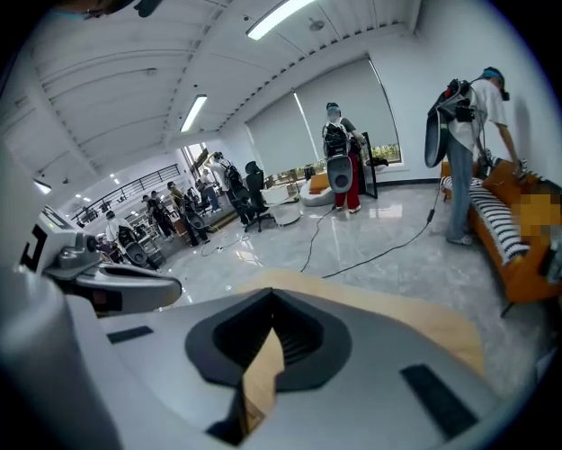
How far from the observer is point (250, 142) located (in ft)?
11.961

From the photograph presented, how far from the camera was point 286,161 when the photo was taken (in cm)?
351.1

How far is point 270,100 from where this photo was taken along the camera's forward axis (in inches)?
105.43

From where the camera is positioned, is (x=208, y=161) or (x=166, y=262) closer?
(x=208, y=161)

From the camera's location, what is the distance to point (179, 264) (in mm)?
2277

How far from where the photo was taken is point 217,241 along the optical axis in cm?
267.4

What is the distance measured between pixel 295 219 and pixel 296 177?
186.3 cm

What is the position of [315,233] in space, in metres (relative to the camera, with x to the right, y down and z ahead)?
(0.450, 0.113, 1.760)

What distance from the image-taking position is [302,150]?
3127mm

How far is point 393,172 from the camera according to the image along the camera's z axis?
2.110 m

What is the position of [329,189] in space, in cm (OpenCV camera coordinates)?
(90.4, -65.8, 240.3)

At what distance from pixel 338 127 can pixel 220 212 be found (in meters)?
3.986

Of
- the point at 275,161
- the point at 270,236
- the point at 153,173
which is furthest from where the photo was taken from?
the point at 153,173

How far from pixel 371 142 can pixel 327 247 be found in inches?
96.82

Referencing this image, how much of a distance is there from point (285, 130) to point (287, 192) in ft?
7.195

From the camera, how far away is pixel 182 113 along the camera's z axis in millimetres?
1897

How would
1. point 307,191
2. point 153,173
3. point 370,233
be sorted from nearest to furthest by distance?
point 370,233
point 307,191
point 153,173

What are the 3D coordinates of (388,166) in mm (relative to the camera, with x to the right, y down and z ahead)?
(2067, -1105, 2121)

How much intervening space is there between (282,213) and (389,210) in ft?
5.285

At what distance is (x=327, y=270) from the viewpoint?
3.744 ft

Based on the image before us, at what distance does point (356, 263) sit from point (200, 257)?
2.427 meters

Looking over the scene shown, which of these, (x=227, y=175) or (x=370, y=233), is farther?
(x=227, y=175)

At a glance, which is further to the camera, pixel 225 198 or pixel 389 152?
pixel 225 198
